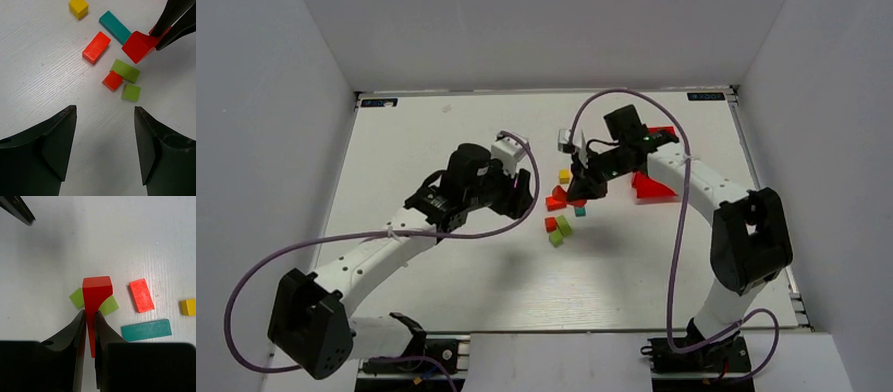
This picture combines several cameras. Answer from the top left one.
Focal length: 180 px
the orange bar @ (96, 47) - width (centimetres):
3
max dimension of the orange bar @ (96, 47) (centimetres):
5
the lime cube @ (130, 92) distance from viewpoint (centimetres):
30
